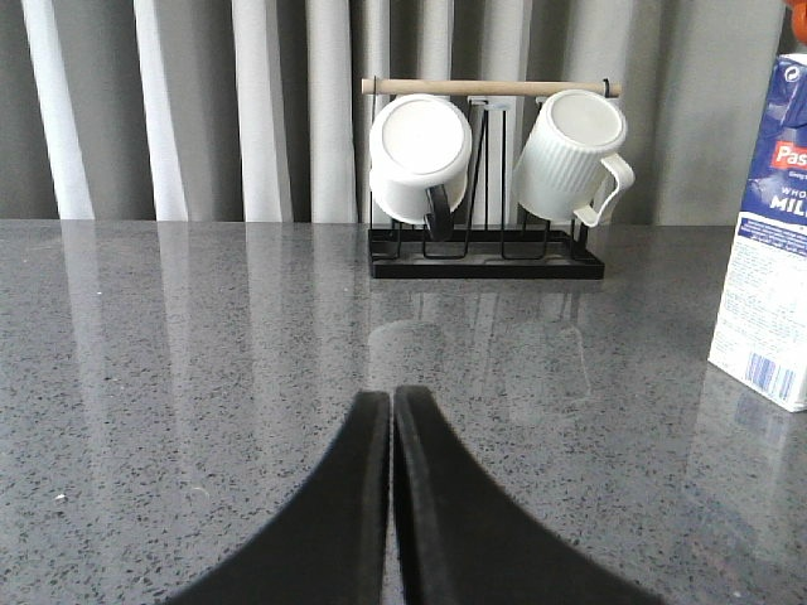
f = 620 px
If you covered the half of the photo that doesn't show the cup, which half would stay visible, left or right?
a) right
b) left
Answer:
a)
Swinging the camera left or right would put the cup closer to the centre of view. Which is it?
a) left
b) right
Answer:
b)
If the image were rotated by two quarter turns, would the black rack near (536, 251) sit on the left or right?
a) left
b) right
Answer:
a)
